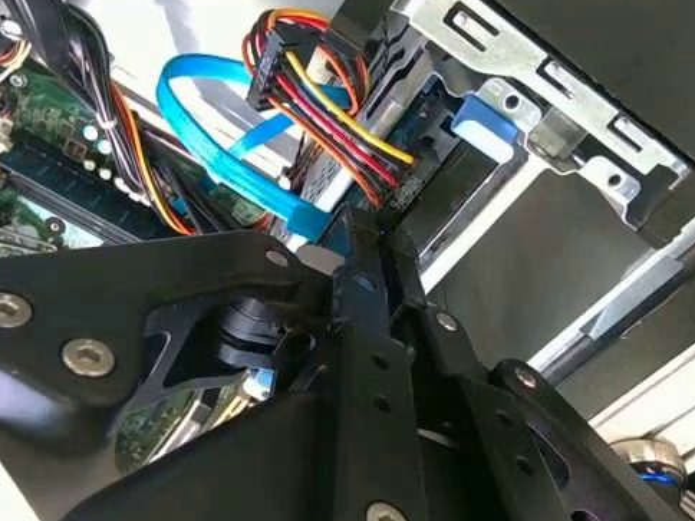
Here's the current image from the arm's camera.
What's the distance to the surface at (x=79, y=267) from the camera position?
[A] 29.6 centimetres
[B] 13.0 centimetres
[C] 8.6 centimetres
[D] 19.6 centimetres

[C] 8.6 centimetres

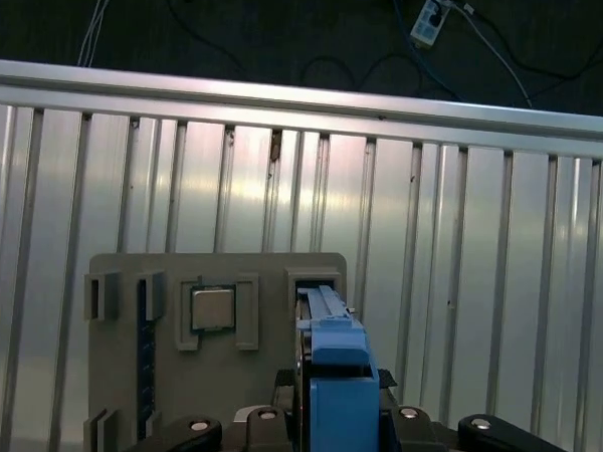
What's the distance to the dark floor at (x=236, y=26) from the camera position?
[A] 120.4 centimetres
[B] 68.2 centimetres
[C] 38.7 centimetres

[A] 120.4 centimetres

